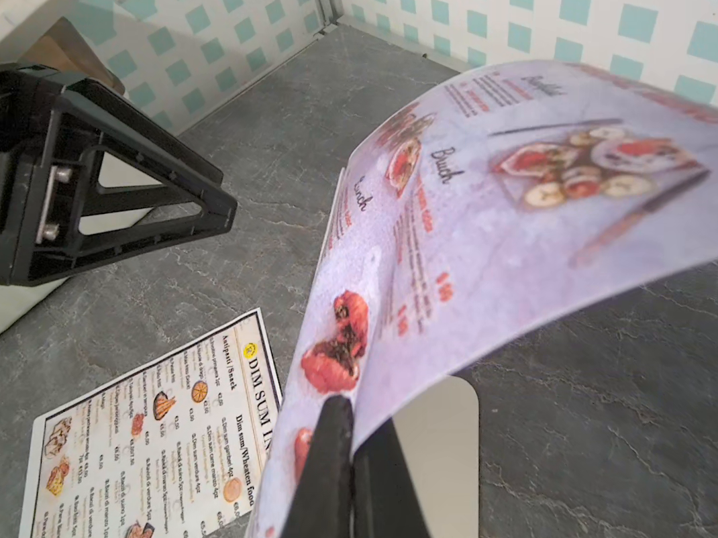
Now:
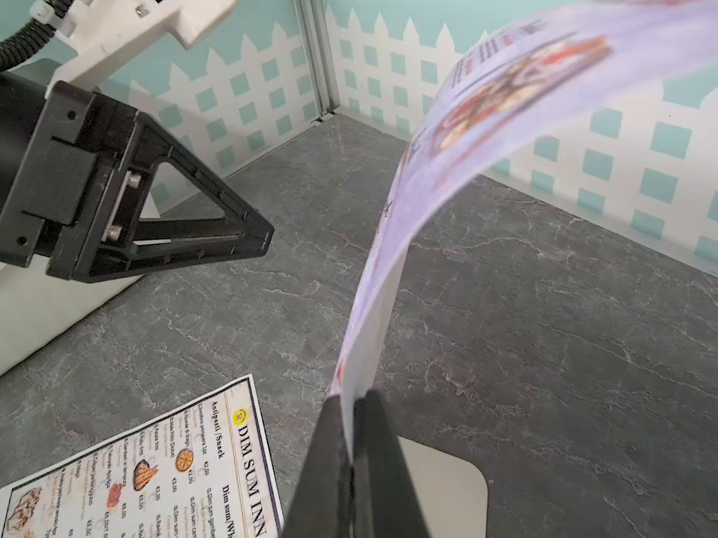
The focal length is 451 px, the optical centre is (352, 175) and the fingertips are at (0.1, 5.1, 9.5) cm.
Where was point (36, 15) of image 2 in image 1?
out of view
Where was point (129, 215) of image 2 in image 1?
[67, 210]
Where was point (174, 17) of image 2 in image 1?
out of view
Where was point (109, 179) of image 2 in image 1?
[31, 178]
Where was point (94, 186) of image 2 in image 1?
[16, 187]
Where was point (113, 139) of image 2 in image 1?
[39, 123]
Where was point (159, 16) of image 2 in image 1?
out of view
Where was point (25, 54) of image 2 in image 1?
out of view
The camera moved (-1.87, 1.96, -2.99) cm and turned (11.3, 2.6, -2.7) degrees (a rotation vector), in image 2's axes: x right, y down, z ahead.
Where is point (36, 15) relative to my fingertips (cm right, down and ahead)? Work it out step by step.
In image 1: out of view, so can't triangulate
Depth by eye ≈ 18.9 cm
Right of the camera ≈ -13.2 cm
Down from the camera ≈ -6.2 cm
From the fingertips = (right, down, depth) − fingertips = (-13.2, -6.2, 18.9) − (0.1, 5.1, 9.5) = (-13.3, -11.3, 9.4) cm
Between the fingers? no
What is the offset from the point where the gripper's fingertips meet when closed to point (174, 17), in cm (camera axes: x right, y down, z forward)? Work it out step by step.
In image 1: out of view, so can't triangulate
Depth by eye ≈ 20.8 cm
Right of the camera ≈ -8.2 cm
Down from the camera ≈ -6.8 cm
From the fingertips = (right, down, depth) − fingertips = (-8.2, -6.8, 20.8) − (0.1, 5.1, 9.5) = (-8.3, -11.9, 11.3) cm
Between the fingers? no
